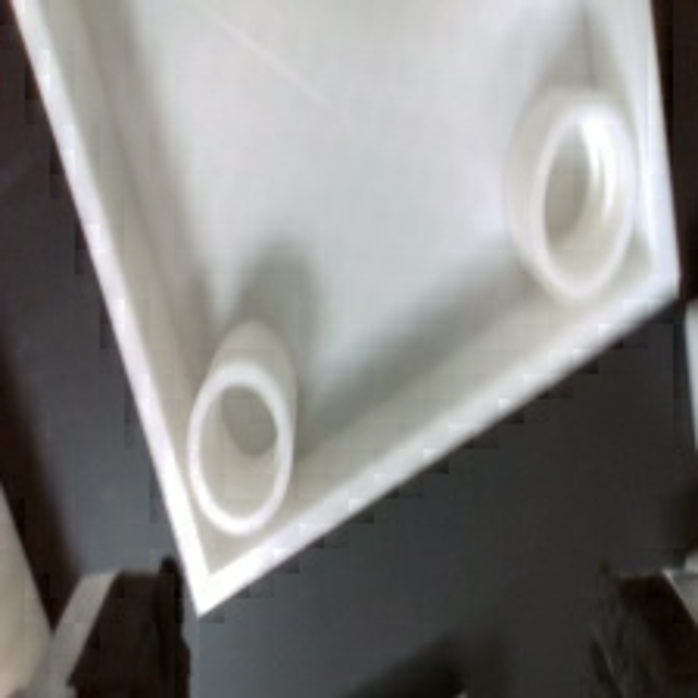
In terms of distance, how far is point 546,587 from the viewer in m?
0.202

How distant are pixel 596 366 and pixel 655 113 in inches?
2.13

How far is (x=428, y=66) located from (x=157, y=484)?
5.12 inches

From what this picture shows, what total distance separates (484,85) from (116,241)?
122 mm

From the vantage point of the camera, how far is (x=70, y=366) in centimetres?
17.6

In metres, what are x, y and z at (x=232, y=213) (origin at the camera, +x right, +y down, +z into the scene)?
(-0.042, -0.025, 0.171)

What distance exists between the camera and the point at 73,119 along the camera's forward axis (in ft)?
0.454

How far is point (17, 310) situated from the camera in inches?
6.78

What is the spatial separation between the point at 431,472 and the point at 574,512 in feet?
0.195

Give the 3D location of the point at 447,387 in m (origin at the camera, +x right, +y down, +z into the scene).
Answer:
(0.032, 0.009, 0.169)

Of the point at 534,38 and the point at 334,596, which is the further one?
the point at 334,596

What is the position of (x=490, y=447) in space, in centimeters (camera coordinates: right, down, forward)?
(5.3, 2.3, 19.1)

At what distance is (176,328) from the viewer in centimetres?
17.0

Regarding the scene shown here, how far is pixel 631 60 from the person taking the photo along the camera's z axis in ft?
0.534

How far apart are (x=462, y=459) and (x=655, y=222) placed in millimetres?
81

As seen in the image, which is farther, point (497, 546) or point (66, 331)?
point (497, 546)

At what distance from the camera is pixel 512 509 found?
19.6 centimetres

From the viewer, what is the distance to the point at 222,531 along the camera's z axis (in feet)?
0.537

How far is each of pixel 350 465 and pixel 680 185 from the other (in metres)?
0.133

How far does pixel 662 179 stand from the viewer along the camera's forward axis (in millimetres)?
168
